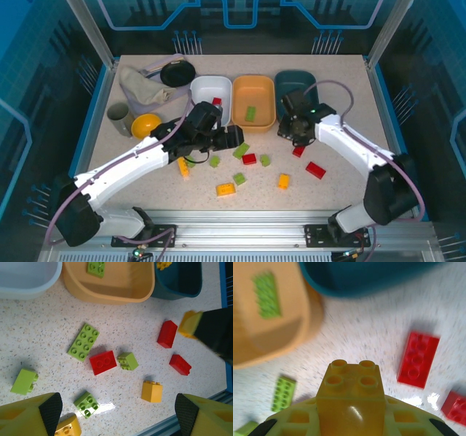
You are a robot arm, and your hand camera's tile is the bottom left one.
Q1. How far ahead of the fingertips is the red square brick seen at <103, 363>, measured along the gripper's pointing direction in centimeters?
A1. 14.9 cm

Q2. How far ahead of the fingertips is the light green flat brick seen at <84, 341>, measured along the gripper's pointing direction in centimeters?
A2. 16.0 cm

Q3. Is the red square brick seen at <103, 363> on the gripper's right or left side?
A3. Left

